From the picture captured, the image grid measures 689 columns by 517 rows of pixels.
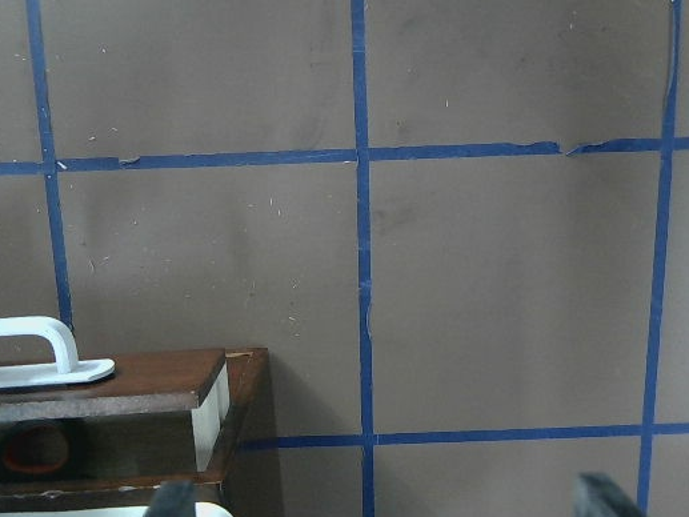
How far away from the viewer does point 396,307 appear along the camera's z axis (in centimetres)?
50.6

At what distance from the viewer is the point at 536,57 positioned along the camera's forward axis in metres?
0.475

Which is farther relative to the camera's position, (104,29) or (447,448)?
(447,448)

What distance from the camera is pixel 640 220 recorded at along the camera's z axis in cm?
49.8

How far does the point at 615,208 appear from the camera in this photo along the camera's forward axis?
0.495 metres

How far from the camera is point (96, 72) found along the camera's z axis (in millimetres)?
470

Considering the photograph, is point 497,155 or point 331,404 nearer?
point 497,155

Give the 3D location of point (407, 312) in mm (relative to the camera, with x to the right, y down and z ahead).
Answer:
(51, 44, 507)

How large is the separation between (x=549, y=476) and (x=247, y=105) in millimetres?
400

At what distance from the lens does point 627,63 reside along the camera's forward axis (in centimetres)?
47.7

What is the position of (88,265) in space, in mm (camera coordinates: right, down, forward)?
(-206, 6, 495)

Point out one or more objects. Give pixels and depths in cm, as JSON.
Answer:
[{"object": "drawer", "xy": [64, 401], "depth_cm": 34.9}, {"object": "scissors", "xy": [35, 448], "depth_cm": 36.8}]

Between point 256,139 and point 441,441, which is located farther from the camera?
point 441,441

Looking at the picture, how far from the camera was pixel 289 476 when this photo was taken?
52.9cm

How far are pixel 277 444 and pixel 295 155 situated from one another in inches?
9.58

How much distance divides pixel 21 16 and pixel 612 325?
20.57 inches

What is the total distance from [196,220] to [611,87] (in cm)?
33.8

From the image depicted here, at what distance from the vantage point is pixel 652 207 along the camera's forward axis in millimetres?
496
